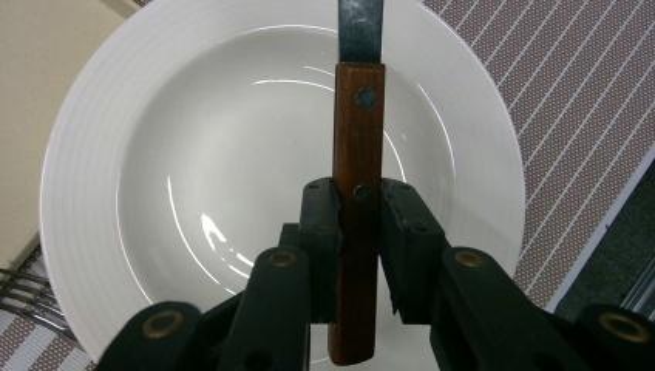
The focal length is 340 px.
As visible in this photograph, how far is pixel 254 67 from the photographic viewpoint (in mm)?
169

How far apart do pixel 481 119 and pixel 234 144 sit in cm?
12.0

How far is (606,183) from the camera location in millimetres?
183

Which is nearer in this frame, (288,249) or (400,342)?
(288,249)

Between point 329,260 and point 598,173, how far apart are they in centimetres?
18.7

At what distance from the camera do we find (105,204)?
0.494 ft

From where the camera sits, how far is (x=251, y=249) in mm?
170

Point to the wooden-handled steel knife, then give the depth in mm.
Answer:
(357, 192), 89 mm

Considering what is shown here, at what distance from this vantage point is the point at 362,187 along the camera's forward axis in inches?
3.48

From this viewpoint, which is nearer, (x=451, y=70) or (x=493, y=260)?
(x=493, y=260)

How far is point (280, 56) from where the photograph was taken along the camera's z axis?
168 millimetres

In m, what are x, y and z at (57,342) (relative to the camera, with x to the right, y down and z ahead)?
(-0.138, 0.081, 0.172)

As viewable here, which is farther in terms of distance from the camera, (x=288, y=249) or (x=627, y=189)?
(x=627, y=189)

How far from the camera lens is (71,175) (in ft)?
0.48

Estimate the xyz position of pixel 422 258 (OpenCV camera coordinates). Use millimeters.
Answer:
(21, 16, 74)

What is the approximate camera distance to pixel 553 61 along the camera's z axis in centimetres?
18.7

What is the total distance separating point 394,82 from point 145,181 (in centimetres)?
12.9

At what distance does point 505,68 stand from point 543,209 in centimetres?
8.0
